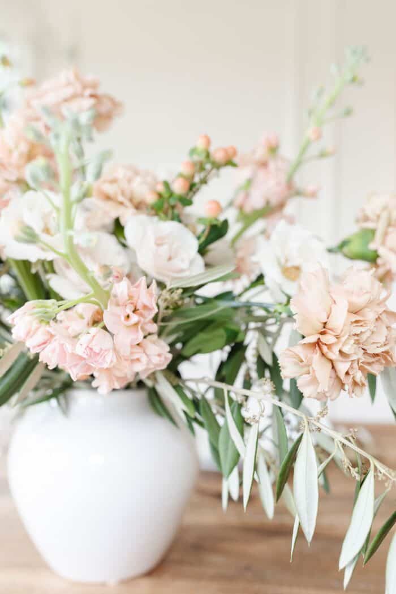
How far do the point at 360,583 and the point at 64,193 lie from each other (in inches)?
21.7

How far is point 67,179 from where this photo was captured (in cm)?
42

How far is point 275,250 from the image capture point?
57 cm

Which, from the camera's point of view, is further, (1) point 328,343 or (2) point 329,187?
(2) point 329,187

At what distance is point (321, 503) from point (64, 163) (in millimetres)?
688

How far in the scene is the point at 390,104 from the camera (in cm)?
183

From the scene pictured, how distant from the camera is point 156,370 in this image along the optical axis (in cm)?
55

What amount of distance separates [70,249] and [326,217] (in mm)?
1545

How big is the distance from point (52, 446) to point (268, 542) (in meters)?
0.33

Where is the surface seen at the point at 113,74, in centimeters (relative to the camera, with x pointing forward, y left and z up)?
(191, 29, 77)

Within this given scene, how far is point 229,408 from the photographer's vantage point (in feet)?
1.82

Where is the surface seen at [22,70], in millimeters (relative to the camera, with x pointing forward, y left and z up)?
(1895, 603, 776)

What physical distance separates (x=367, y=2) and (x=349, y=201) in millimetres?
647

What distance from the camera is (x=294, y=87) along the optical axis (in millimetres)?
1863

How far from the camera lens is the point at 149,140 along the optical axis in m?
1.91

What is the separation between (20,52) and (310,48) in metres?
0.99

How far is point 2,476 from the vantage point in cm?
98

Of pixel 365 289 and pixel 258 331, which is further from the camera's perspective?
pixel 258 331

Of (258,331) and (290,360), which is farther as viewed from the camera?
(258,331)

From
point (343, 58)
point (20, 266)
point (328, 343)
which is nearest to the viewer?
point (328, 343)

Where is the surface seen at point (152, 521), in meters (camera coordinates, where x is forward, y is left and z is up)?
(0.62, 0.05, -0.25)

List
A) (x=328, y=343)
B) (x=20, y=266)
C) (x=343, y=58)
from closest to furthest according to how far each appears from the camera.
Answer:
(x=328, y=343)
(x=20, y=266)
(x=343, y=58)

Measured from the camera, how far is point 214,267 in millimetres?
611
